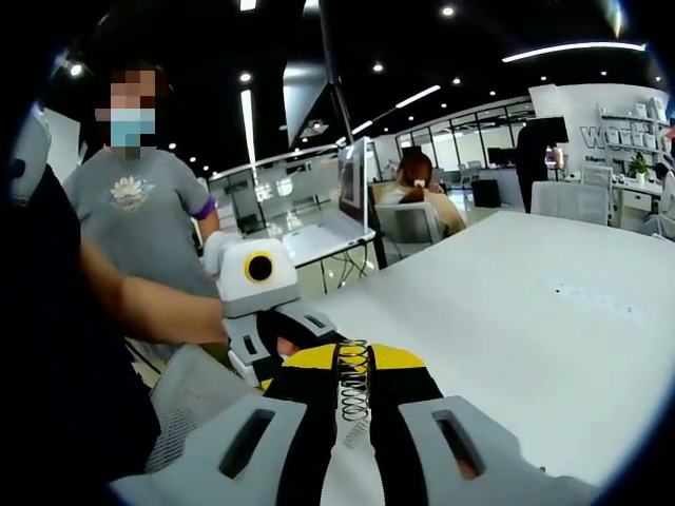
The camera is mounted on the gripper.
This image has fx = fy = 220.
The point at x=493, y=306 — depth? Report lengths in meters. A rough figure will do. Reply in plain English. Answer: Depth: 0.4 m.
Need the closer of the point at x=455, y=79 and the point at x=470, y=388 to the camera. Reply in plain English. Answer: It looks like the point at x=470, y=388 is nearer.
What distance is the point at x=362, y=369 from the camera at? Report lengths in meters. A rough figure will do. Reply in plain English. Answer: 0.1 m.
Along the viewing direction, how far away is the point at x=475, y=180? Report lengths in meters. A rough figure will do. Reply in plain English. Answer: About 4.5 m.
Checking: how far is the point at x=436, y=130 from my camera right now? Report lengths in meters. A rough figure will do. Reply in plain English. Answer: 5.0 m.
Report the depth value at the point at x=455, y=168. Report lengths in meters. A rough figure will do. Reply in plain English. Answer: Around 5.0 m.
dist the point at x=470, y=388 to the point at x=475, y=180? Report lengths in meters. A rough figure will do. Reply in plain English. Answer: About 5.4 m, straight-line.
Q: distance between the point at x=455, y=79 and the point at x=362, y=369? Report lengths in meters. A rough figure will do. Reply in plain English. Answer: Close to 5.1 m.
